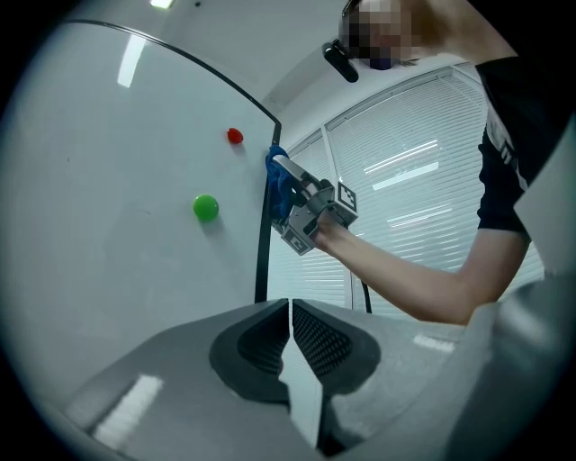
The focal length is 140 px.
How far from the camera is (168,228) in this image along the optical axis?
0.129 m

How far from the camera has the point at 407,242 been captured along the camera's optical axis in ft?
1.263

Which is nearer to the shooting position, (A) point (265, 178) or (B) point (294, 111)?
(A) point (265, 178)

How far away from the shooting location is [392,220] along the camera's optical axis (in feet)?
1.434

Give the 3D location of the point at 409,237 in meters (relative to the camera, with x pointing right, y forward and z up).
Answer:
(0.419, 0.382, -0.027)

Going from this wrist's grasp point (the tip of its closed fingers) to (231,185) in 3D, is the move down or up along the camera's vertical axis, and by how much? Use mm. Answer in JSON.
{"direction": "up", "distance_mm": 116}

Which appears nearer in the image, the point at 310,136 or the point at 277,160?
the point at 277,160

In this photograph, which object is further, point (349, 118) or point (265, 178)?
point (349, 118)

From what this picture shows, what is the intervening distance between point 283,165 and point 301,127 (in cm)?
108.0

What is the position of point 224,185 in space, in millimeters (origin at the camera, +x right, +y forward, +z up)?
(-89, 171, 60)

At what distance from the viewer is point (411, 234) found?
1.243 ft

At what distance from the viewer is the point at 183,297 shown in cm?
12.8

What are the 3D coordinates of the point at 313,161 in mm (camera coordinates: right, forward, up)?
(153, 808, 436)

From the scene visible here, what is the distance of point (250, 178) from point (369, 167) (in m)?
0.580

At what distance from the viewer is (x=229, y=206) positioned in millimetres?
172

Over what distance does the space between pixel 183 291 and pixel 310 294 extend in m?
0.586

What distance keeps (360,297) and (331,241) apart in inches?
14.79

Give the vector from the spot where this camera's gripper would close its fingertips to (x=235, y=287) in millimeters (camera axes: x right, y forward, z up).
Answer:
(-80, 55, -24)

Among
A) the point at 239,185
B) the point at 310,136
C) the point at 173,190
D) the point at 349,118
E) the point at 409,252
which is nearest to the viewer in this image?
the point at 173,190

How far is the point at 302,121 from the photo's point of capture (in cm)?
99.5

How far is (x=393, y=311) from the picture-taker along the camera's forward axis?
352 millimetres

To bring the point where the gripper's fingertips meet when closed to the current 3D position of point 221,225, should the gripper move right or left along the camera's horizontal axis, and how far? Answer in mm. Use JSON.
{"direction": "left", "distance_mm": 94}

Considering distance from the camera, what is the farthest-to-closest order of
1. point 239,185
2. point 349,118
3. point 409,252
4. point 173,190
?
point 349,118
point 409,252
point 239,185
point 173,190

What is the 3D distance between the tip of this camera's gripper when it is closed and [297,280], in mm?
622

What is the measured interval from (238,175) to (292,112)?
4.975 feet

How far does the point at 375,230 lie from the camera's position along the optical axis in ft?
1.560

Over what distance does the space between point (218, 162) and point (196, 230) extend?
101 mm
